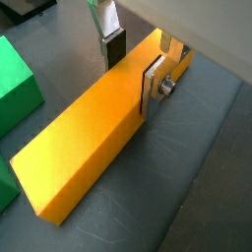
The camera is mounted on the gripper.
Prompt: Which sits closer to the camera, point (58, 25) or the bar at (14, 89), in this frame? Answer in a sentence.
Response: Between point (58, 25) and the bar at (14, 89), the lens is nearest to the bar at (14, 89).

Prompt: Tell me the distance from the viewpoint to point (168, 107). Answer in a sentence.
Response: From the viewpoint of this photo, point (168, 107) is 17.1 cm away.

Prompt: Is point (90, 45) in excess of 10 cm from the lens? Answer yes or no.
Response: Yes

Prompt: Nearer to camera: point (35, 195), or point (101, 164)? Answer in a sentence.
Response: From the camera's viewpoint, the closer of point (35, 195) and point (101, 164) is point (35, 195).

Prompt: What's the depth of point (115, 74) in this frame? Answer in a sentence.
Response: The z-distance from the camera to point (115, 74) is 13.3 cm.

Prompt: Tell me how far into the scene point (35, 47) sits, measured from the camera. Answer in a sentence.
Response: In this image, the depth of point (35, 47) is roughly 20.2 cm.

